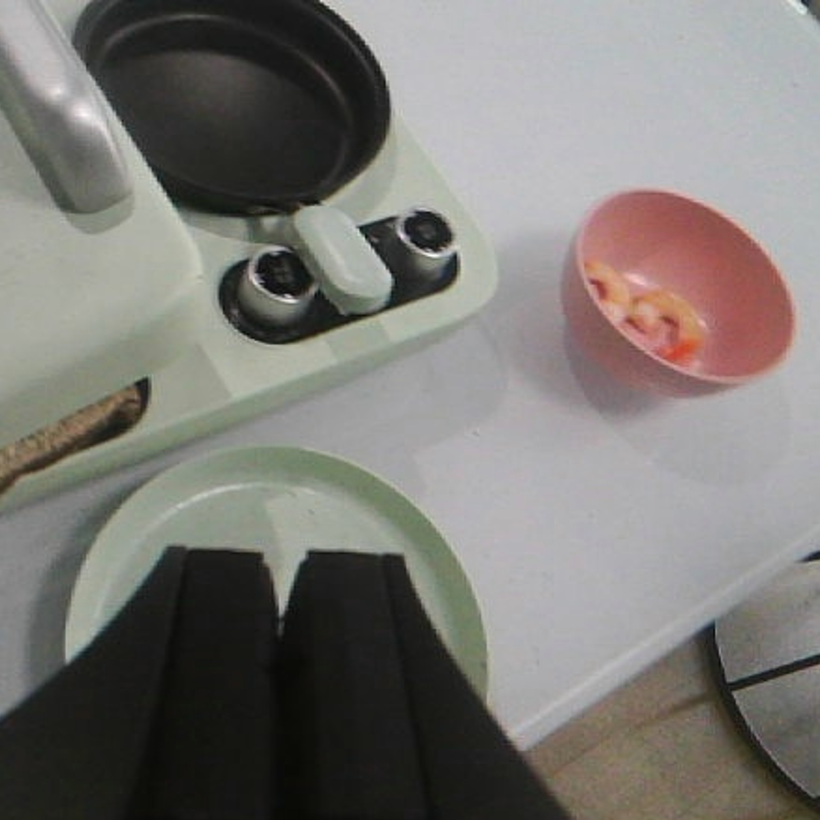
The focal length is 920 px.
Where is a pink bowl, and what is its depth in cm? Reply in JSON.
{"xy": [661, 238], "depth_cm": 56.2}
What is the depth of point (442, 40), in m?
0.666
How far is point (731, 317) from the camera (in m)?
0.548
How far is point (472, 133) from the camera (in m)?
0.623
